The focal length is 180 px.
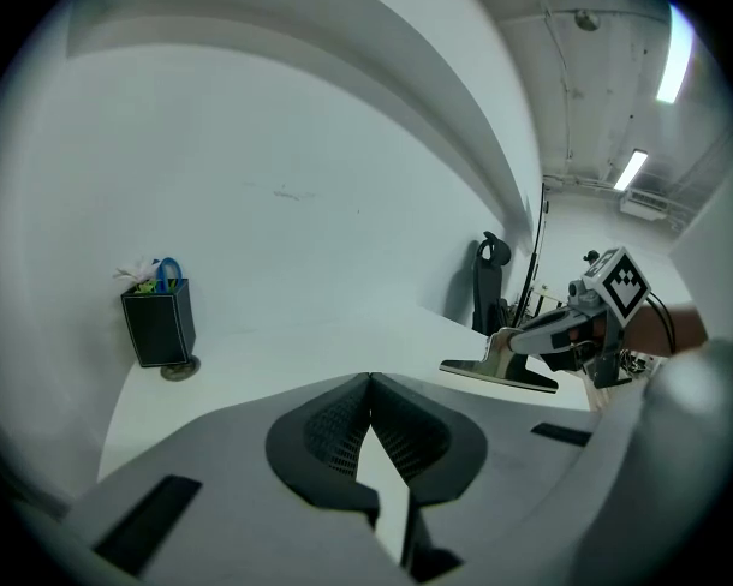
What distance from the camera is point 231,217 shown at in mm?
295

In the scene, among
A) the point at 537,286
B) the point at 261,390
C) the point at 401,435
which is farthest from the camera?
the point at 537,286

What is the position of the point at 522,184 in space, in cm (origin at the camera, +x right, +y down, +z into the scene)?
(119.0, -82.6, 99.2)

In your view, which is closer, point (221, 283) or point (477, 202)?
point (221, 283)

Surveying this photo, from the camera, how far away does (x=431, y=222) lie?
2.217ft

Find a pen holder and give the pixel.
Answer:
(159, 321)

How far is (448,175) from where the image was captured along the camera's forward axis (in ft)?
2.16

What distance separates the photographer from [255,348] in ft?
1.12

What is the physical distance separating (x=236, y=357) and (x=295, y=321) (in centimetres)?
17.4

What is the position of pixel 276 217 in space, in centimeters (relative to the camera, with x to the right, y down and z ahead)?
(-19.3, -16.1, 35.0)

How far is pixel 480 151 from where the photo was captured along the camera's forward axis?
0.67 metres

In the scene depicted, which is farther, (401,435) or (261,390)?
(261,390)

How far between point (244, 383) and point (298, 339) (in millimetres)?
167

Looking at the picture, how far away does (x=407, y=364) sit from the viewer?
1.253 feet

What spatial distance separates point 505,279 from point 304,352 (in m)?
2.32

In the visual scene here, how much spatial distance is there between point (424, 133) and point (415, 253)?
0.46m

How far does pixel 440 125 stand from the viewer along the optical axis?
0.54 meters

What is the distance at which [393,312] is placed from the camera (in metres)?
0.66
